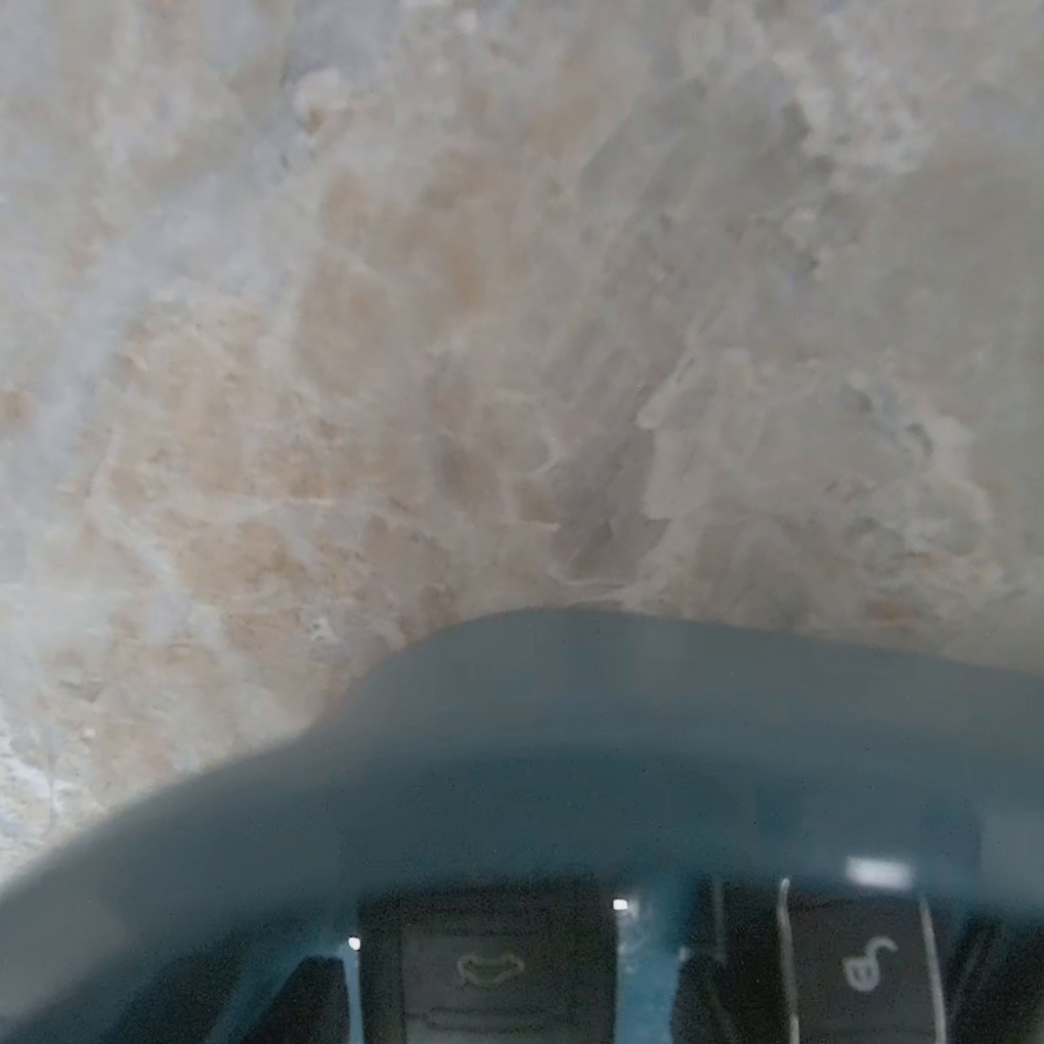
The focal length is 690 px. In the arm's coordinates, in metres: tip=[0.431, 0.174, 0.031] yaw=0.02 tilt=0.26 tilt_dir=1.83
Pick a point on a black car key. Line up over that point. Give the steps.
Black car key: pixel (485, 1013)
Where the gripper would land: (513, 977)
Error right in the picture: about -0.002 m
Error up in the picture: about 0.008 m, ignoring height (the point only appears below the landing spot because of the viewpoint)
Picture right, in the arm's axes = (cos(yaw), sin(yaw)) = (cos(0.02), sin(0.02)) = (1.000, 0.020)
Picture up, in the arm's axes = (-sin(yaw), cos(yaw)) = (-0.020, 1.000)
Move = error right * picture right + error up * picture up = -0.002 * (1.000, 0.020) + 0.008 * (-0.020, 1.000) = (-0.002, 0.008) m
Goal = tip + move = (0.431, 0.174) + (-0.002, 0.008) = (0.429, 0.182) m
Length of the move = sqrt((-0.002)^2 + 0.008^2) = 0.008 m
Lined up already (within 0.02 m)? 0.008 < 0.02, so yes
